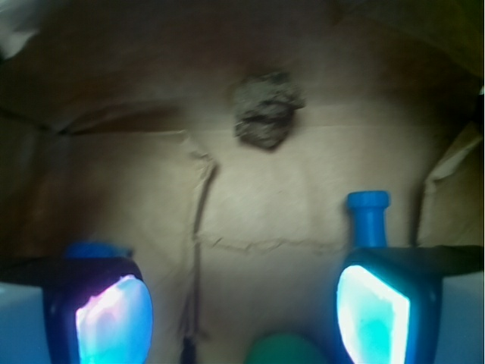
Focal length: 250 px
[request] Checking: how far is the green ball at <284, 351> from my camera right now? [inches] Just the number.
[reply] 3.8
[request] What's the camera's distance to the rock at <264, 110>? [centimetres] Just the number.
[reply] 11.0
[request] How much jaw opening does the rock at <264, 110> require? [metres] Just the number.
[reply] 0.028
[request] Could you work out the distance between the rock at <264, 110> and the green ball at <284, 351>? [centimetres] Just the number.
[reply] 10.0
